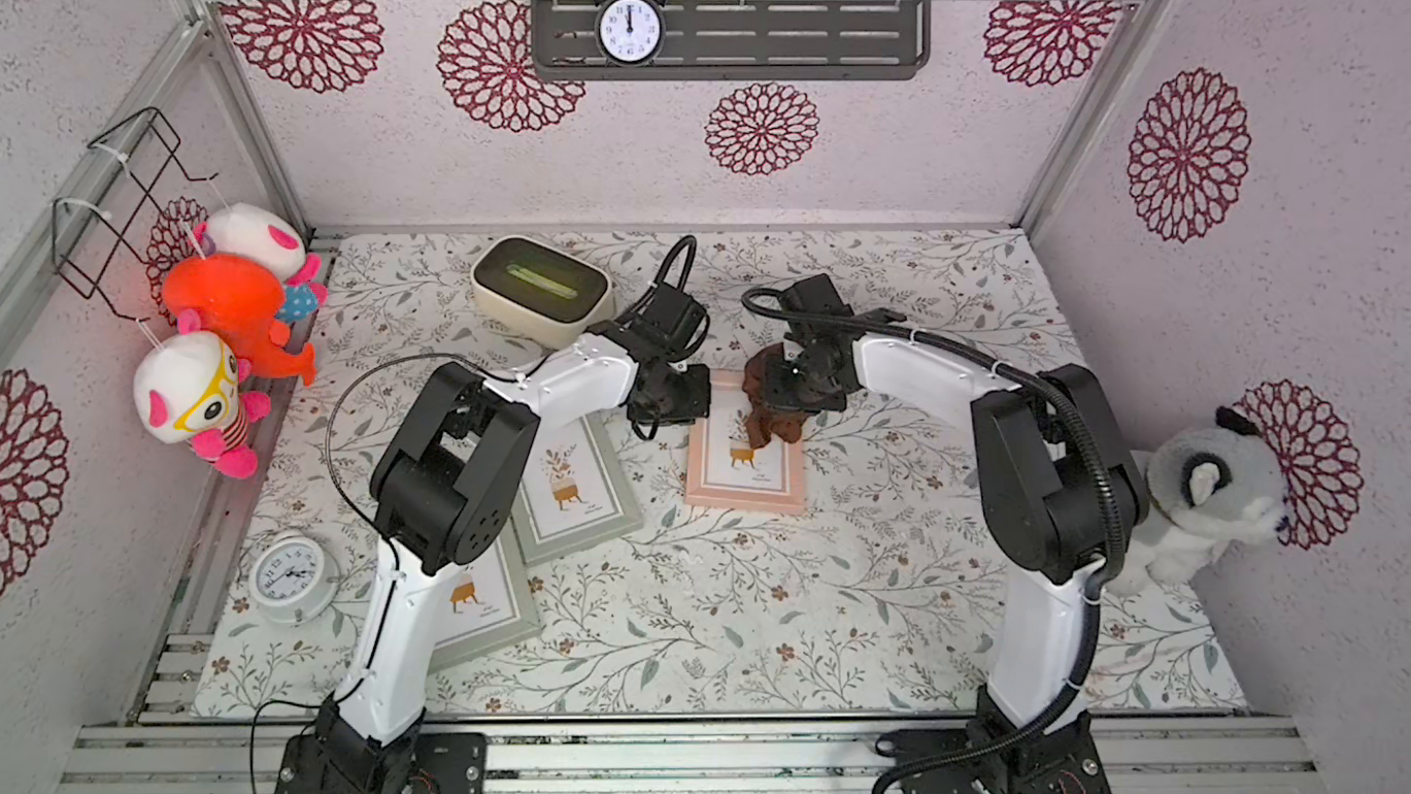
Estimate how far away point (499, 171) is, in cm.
120.4
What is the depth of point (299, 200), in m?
1.233
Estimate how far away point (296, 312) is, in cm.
106.3
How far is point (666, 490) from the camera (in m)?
0.956
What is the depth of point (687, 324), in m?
0.837
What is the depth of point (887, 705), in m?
0.798
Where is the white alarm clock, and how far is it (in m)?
(295, 576), 0.847 m
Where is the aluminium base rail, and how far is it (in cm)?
(1222, 772), 77.1 cm
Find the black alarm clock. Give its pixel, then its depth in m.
(630, 4), 0.907 m
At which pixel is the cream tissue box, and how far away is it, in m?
(523, 290), 1.079 m
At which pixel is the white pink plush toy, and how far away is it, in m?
(255, 233), 0.958 m
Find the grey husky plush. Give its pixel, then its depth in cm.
(1223, 486), 73.9 cm
